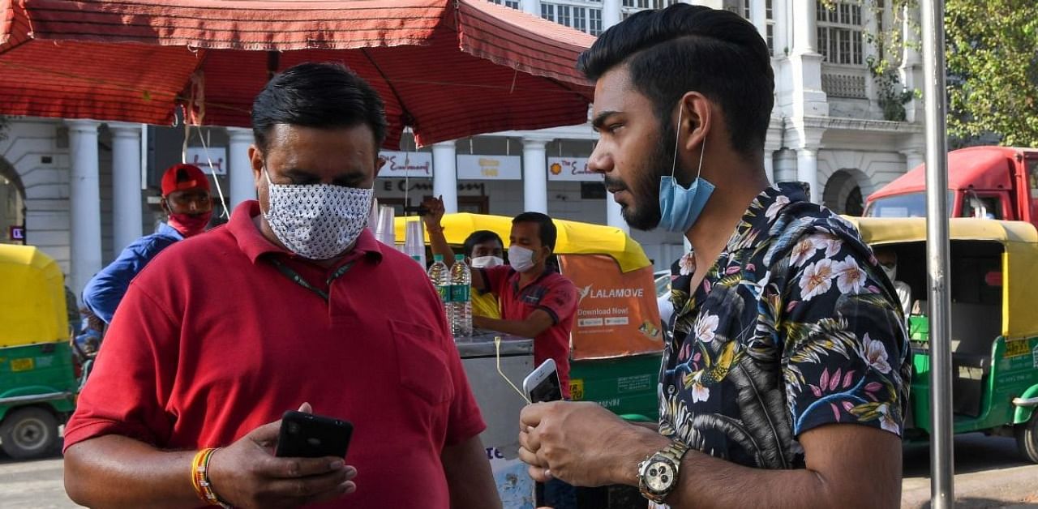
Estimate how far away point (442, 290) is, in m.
4.449
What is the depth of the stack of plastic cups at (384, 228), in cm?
425.8
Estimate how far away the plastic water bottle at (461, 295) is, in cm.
426.2
